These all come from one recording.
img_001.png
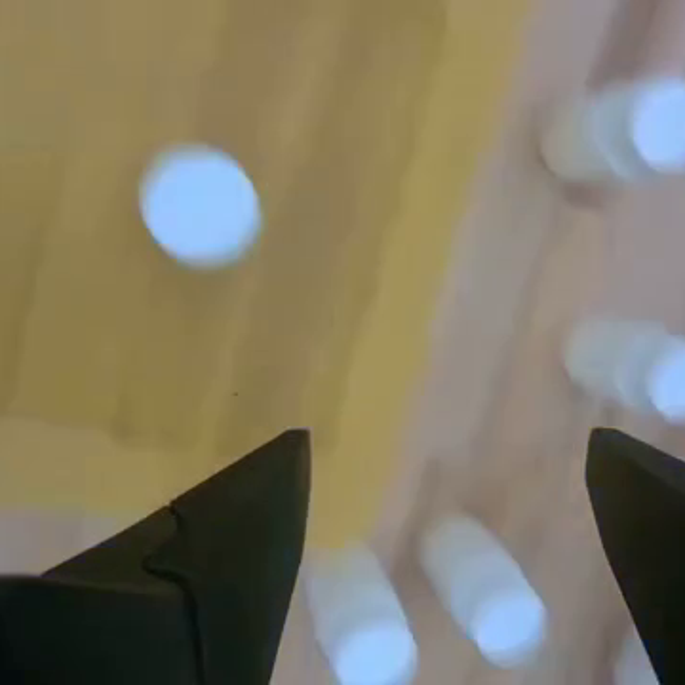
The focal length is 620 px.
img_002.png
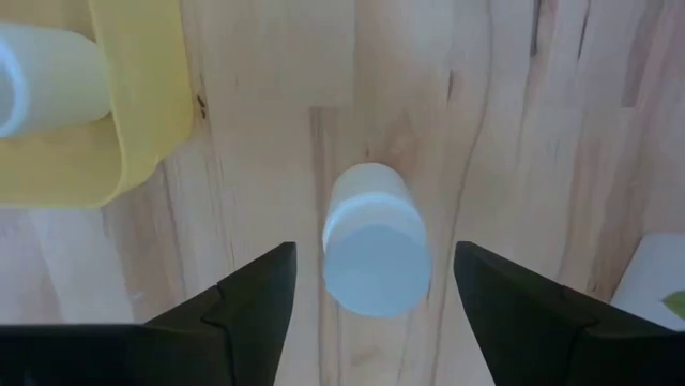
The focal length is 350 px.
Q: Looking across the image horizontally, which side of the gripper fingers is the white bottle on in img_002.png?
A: left
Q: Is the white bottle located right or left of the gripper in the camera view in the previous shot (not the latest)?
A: right
